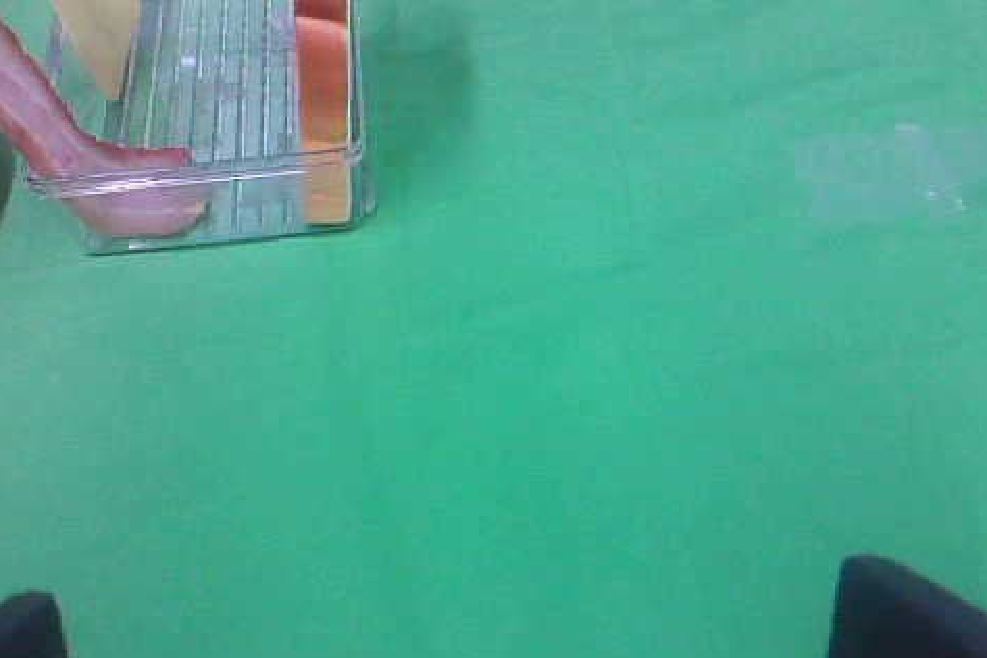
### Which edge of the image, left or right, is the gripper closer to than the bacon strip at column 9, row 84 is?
Right.

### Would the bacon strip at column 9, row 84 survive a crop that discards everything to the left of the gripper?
No.

